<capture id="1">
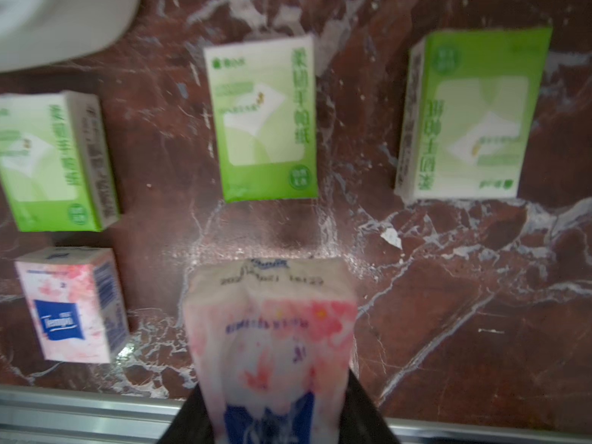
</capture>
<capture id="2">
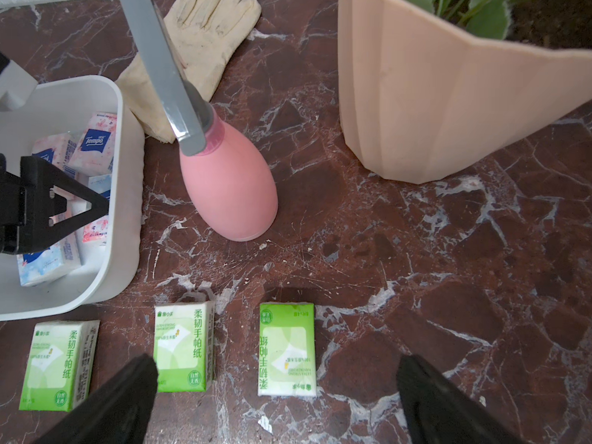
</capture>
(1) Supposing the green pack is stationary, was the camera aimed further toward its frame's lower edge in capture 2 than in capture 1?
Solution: no
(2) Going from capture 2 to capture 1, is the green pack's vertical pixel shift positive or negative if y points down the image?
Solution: negative
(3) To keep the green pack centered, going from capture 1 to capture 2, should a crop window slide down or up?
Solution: down
